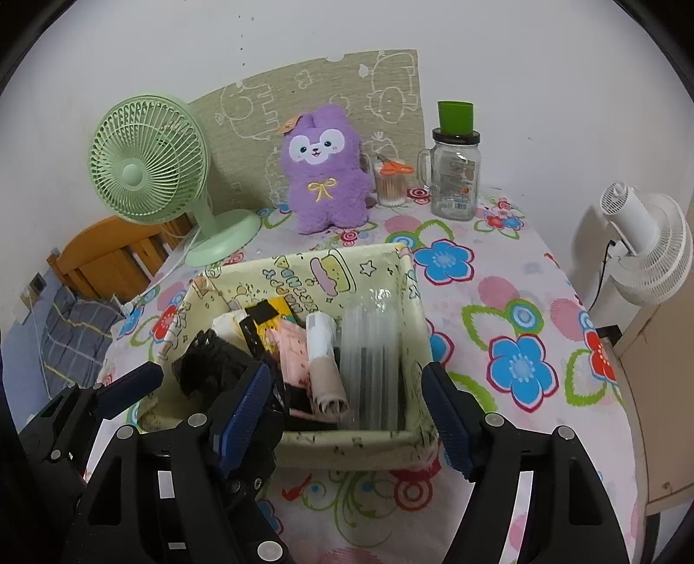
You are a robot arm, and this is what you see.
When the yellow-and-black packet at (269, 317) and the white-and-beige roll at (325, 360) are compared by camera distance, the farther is the yellow-and-black packet.
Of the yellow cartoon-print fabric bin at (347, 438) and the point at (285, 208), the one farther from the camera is the point at (285, 208).
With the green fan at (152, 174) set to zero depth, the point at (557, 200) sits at 187 millimeters.
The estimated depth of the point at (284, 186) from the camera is 512 millimeters.
